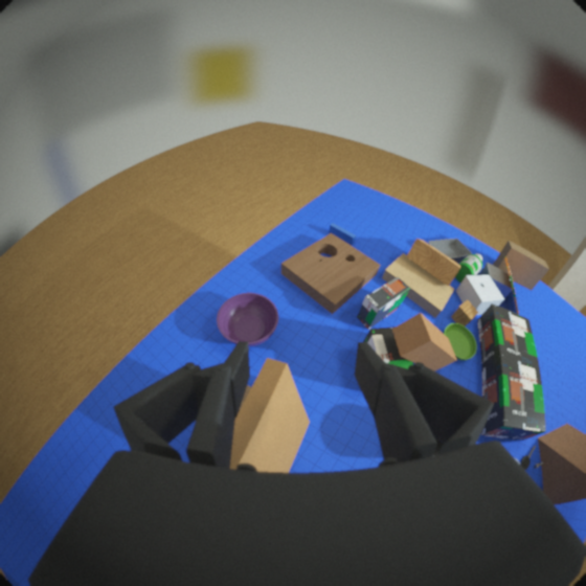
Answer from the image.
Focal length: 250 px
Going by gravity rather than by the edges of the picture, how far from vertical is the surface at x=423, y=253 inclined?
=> 28°.
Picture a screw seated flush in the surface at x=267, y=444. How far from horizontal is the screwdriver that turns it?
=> 13°.
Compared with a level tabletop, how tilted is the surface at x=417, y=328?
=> 51°.
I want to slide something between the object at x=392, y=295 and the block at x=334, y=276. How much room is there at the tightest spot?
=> 3.4 cm.
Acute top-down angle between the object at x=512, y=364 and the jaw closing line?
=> 70°.
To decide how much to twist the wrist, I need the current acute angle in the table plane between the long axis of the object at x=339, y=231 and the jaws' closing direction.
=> 42°.
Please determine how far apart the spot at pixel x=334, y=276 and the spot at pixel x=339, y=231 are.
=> 15.8 cm.
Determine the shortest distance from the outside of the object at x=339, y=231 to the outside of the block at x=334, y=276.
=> 3.1 cm.
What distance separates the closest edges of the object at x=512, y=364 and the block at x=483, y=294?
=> 1.1 cm.
